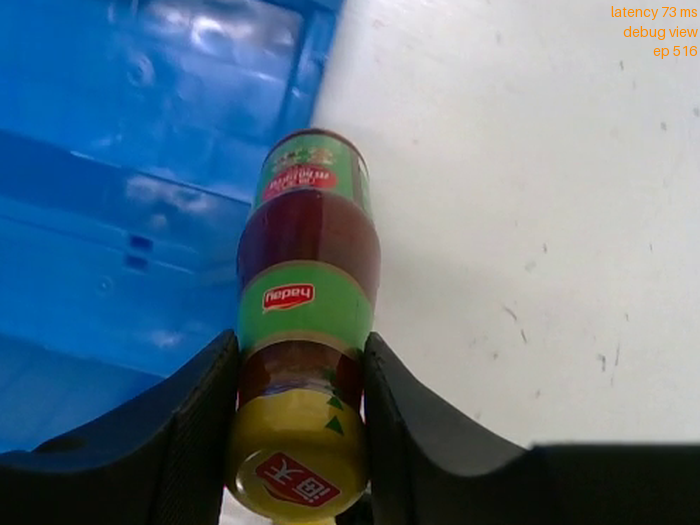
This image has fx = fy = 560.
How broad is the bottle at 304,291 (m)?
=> 0.036 metres.
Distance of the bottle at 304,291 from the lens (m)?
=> 0.152 metres.
